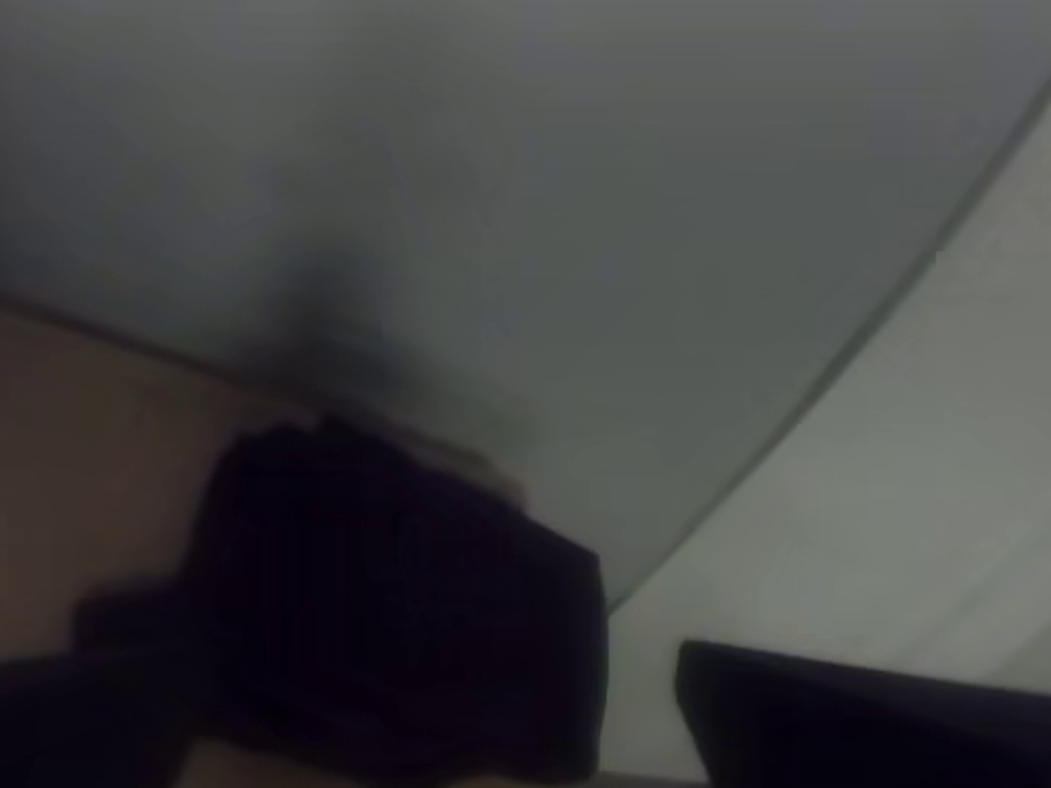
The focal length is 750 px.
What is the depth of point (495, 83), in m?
0.519
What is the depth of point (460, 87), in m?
0.521
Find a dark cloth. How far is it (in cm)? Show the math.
Location: (397, 609)
Edge pixels: (194, 547), (601, 702)
Size in the image = sqrt((601 - 194)^2 + (702 - 547)^2) = 436 px
Actual size: about 27.9 cm
Distance from the camera = focal length * actual size / size in the image = 750 * 27.9 / 436 = 48.0 cm
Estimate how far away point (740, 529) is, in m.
0.901
